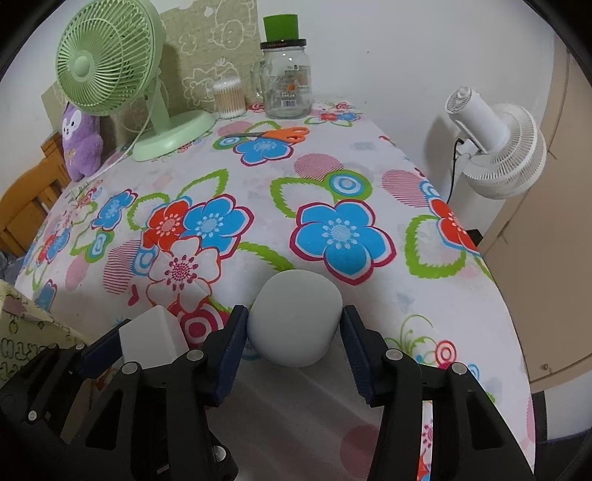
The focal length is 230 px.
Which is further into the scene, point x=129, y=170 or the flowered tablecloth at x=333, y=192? Point x=129, y=170.
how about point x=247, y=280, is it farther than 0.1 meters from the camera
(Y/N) Y.
